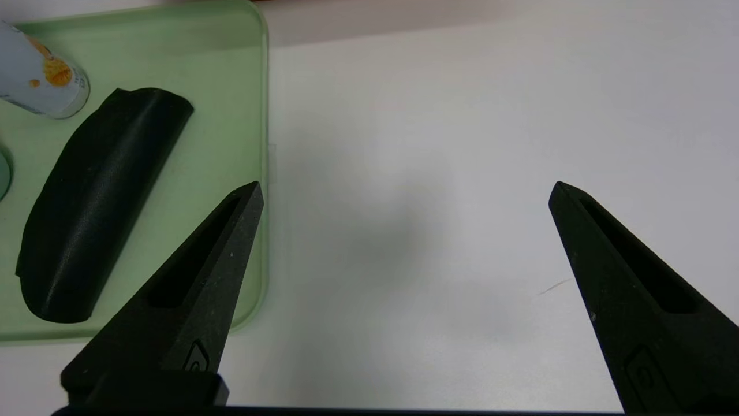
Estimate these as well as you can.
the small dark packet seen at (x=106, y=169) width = 67 mm
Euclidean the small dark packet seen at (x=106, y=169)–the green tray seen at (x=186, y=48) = 128 mm
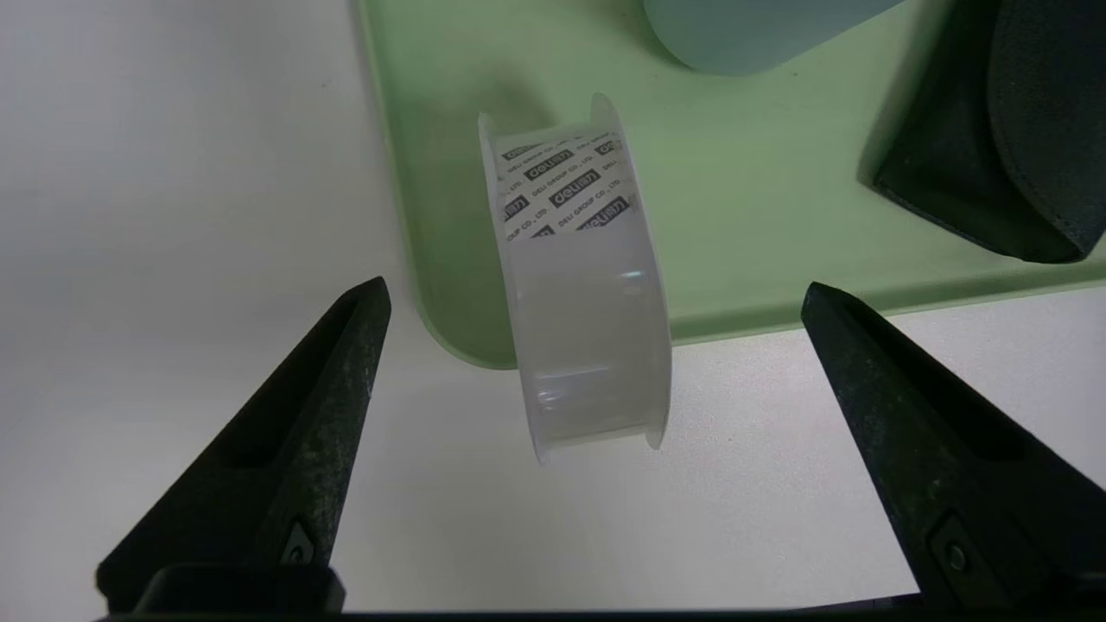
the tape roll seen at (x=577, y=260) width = 34 mm
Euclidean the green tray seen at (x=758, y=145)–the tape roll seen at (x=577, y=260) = 130 mm
